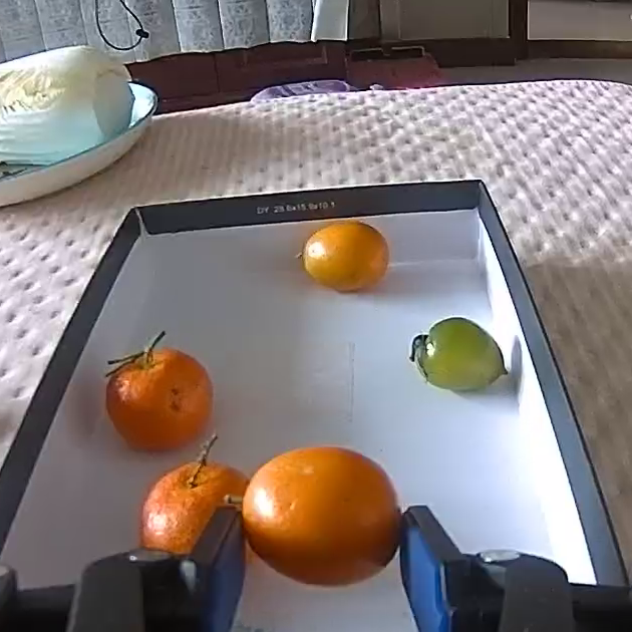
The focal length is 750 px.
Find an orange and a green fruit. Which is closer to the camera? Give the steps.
Orange: pixel (319, 511), depth ≈ 13.1 cm
Green fruit: pixel (458, 356), depth ≈ 26.9 cm
Depths: 13.1 < 26.9
Closer: orange
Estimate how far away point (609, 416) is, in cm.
26.8
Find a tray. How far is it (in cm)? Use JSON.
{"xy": [308, 365], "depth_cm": 30.3}
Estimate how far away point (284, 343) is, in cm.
31.6
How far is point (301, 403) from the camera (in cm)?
28.5
